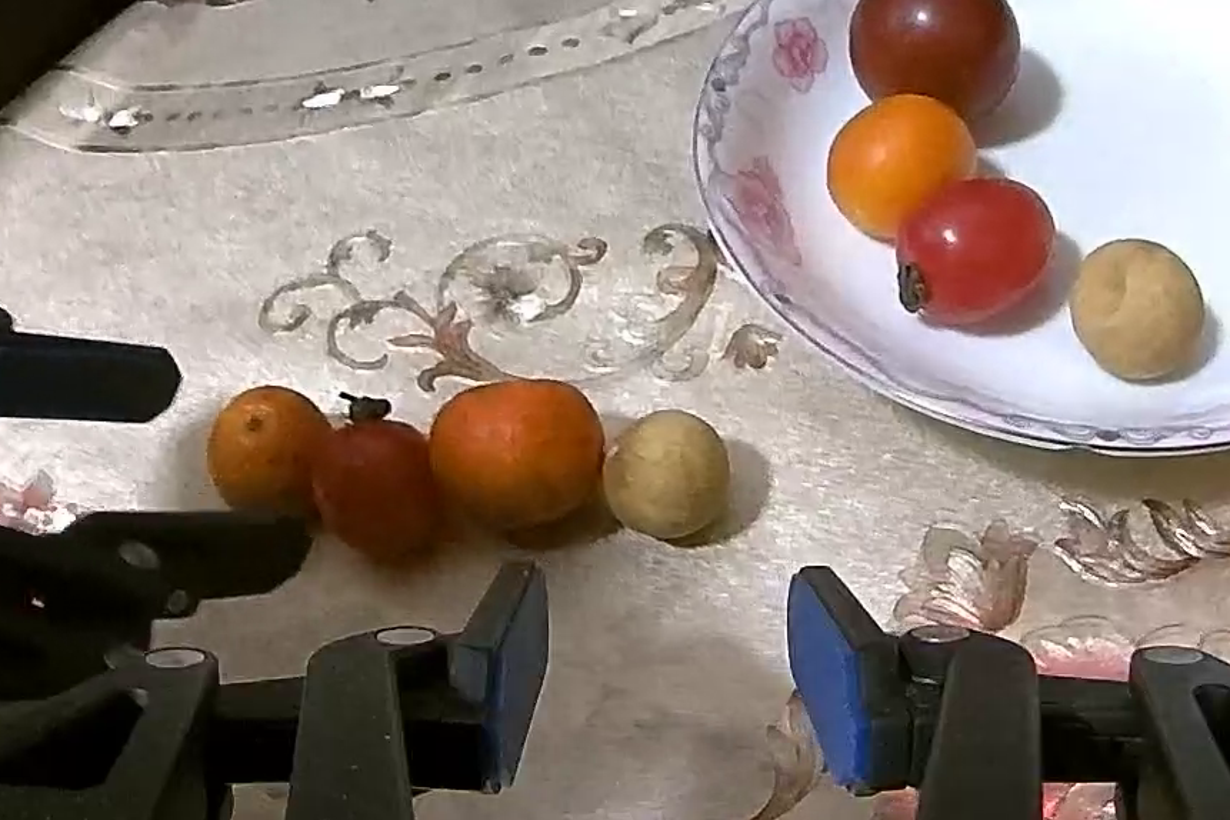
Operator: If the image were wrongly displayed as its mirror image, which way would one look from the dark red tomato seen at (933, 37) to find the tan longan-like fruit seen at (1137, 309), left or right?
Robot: Left.
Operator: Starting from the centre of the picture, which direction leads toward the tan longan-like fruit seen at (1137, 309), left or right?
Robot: Right.
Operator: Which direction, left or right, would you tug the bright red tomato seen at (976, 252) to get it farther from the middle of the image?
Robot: Right.
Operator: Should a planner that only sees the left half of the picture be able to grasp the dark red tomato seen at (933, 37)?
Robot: No.
